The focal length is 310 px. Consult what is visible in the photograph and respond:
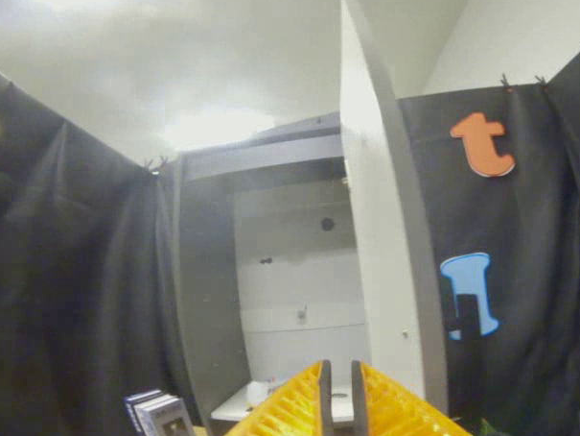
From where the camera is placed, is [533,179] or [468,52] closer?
[533,179]

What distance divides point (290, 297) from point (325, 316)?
0.108m

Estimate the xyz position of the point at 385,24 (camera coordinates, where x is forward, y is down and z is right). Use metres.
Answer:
(1.640, -1.491, 0.555)

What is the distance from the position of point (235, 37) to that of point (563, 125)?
179.7 cm

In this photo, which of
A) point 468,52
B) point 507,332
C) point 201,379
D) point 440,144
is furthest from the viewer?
point 468,52

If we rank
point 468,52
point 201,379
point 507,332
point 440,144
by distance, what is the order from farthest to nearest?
point 468,52 → point 440,144 → point 507,332 → point 201,379

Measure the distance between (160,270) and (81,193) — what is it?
1.561ft

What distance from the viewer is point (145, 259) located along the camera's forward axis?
120.2cm

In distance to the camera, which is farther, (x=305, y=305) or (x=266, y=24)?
(x=266, y=24)

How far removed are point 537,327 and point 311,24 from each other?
2023 mm

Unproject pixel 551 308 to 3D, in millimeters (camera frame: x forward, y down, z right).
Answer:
(618, 286, 722)

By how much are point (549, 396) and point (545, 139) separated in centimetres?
94.4

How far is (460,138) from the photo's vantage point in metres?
0.873

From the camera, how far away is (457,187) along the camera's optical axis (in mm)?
838

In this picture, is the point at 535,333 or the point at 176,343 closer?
the point at 535,333

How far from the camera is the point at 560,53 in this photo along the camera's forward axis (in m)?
0.663

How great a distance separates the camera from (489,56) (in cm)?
118.7

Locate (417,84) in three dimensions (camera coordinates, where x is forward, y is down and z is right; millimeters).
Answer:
(2205, -1282, 984)

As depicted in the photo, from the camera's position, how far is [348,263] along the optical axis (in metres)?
0.785

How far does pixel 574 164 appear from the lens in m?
0.666

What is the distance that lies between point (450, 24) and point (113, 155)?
7.148 ft

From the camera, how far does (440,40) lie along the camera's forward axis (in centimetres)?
171.1

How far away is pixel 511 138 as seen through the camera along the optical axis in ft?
2.603
